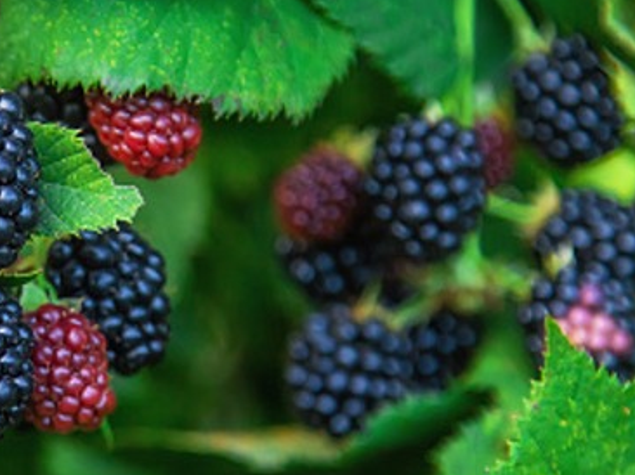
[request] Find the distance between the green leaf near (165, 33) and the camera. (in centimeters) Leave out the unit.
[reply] 30.6
